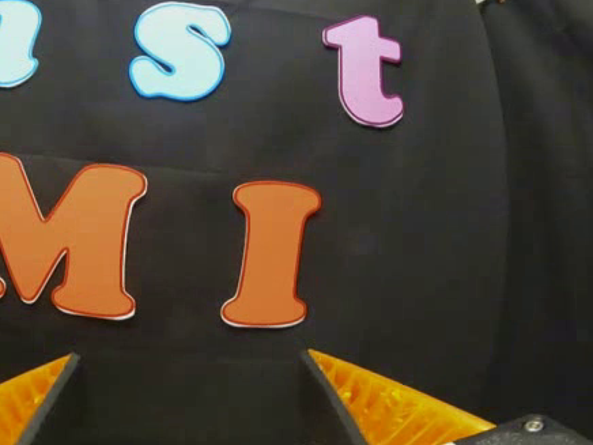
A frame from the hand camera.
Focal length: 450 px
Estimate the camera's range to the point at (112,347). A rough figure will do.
68 cm
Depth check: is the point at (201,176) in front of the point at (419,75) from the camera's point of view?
Yes
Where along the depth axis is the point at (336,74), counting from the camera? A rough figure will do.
81 cm
